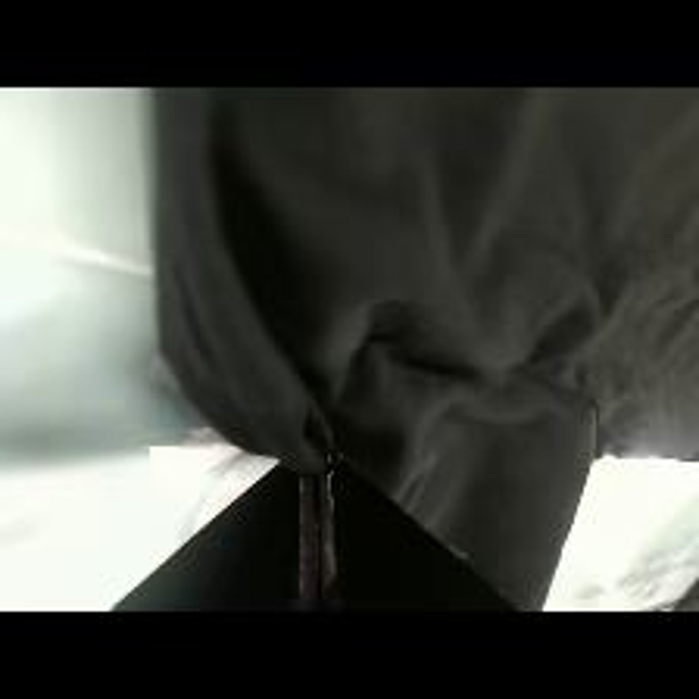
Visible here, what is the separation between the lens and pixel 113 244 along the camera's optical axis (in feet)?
0.353

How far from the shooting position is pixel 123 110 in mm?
97

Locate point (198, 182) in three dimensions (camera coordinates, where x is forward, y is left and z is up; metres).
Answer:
(0.108, 0.018, 0.026)

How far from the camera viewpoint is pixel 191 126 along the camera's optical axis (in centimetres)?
10.2

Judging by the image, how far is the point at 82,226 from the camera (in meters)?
0.103

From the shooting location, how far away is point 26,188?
9.6 centimetres

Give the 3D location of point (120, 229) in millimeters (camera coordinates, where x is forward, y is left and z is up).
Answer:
(107, 29, 19)

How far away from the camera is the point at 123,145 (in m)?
0.099

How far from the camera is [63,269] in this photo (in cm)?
10.6

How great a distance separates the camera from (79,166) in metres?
0.098

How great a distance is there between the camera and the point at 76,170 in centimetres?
9.8
